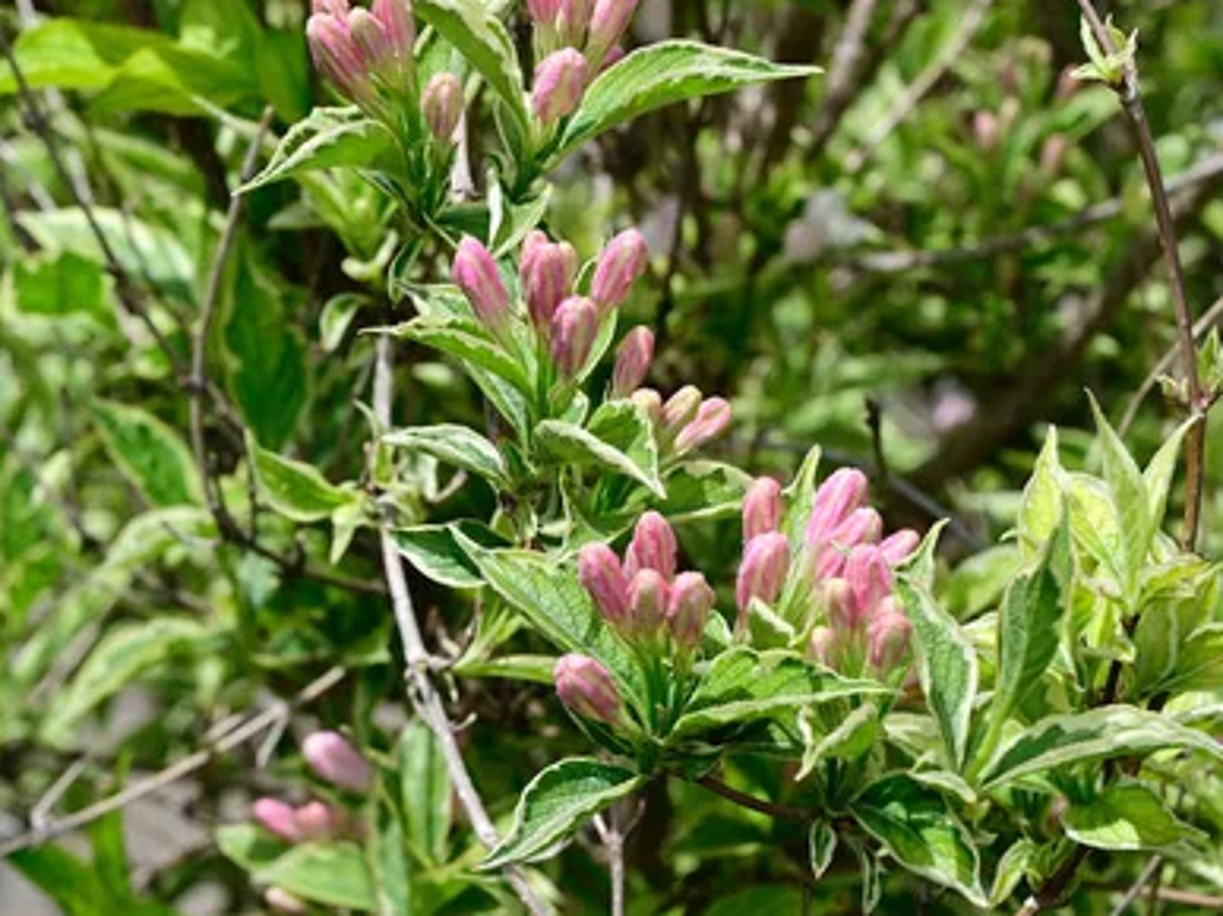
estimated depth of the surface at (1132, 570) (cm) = 66.2
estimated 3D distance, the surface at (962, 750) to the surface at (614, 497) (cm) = 9.5
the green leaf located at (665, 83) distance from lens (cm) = 67.0
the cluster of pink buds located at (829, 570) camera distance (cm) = 67.0
